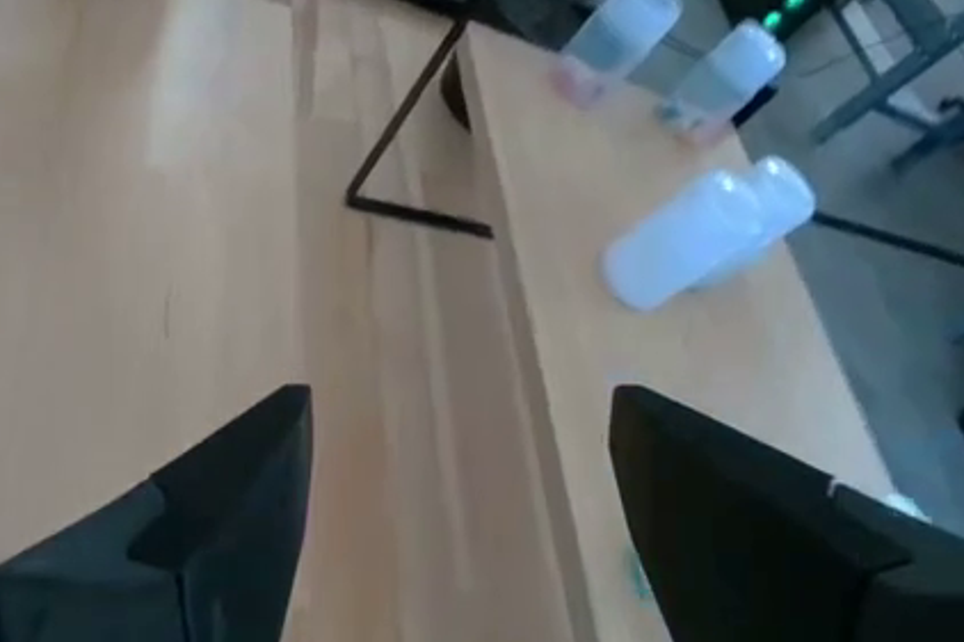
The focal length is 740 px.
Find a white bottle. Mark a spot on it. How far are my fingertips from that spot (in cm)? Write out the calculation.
Where the fingertips would meet: pixel (456, 425), depth: about 10.9 cm
White bottle: pixel (700, 227), depth: about 28.8 cm
Forward = object depth - fingertip depth = 28.8 - 10.9 = 17.9 cm
Right of the fingertips: about 11.3 cm
Down from the fingertips: about -4.7 cm
Straight-line distance = sqrt(forward^2 + right^2 + down^2) = sqrt(17.9^2 + 11.3^2 + (-4.7)^2) = 21.7 cm
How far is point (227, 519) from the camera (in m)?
0.071
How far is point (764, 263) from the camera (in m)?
0.390
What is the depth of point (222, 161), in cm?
45.8
